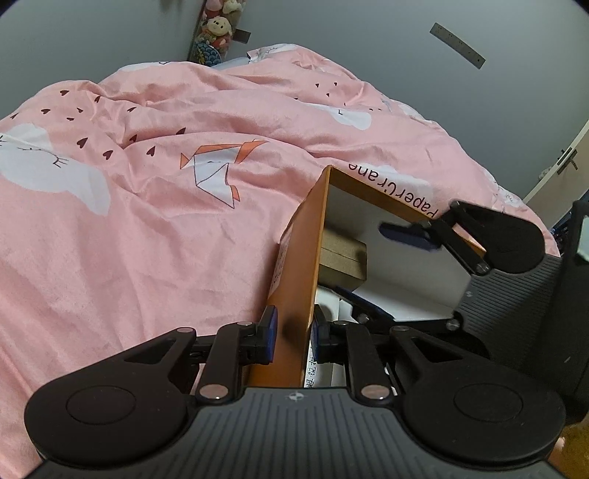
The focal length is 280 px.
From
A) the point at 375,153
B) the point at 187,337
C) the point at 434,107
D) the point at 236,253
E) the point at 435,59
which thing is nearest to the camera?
the point at 187,337

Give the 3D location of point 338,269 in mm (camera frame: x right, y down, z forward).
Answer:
(37, 20, 233)

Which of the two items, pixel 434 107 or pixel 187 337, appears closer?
pixel 187 337

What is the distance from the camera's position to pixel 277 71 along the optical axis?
49.7 cm

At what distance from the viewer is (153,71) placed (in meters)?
0.328

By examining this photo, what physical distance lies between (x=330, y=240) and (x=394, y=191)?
0.220 meters

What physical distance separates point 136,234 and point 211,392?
0.207m

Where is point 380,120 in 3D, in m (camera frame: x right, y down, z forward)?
(0.176, -0.259, 0.506)

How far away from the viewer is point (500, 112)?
4.334 ft

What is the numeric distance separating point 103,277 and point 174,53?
1880 millimetres

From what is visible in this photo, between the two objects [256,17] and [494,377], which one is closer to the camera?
[494,377]

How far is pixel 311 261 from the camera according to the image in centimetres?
15.4

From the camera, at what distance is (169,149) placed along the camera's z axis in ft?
0.976

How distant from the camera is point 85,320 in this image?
0.118 meters

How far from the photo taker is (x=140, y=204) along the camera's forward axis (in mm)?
236

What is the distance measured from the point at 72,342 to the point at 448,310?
1.362 feet

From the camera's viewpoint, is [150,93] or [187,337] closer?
[187,337]

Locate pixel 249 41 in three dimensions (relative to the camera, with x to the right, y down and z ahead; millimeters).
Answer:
(-322, -1434, 1512)

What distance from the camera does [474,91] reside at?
4.348 feet

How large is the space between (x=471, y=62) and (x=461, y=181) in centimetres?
160.4

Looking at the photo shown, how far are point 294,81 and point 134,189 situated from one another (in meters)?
0.420

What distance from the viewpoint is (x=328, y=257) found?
0.235m

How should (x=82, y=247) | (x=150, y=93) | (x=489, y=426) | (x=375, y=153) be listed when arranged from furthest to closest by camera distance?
(x=375, y=153)
(x=150, y=93)
(x=82, y=247)
(x=489, y=426)
